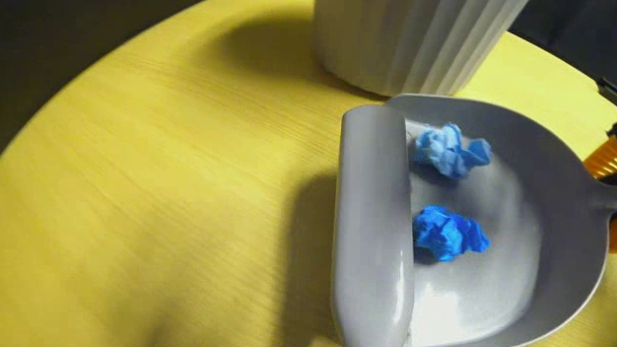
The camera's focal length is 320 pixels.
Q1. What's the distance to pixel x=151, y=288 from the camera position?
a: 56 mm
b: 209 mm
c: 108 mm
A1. b

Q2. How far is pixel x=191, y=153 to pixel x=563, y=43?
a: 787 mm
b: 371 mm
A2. a

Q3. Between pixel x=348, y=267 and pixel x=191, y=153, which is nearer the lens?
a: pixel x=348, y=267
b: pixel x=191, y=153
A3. a

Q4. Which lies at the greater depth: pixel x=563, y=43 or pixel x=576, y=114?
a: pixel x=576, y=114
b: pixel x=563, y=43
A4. b

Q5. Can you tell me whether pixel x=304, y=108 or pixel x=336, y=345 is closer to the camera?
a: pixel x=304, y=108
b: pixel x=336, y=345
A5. b

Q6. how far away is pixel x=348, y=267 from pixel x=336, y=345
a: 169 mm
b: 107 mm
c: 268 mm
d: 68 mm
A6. b

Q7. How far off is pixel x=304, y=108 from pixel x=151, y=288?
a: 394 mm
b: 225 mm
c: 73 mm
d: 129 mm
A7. b

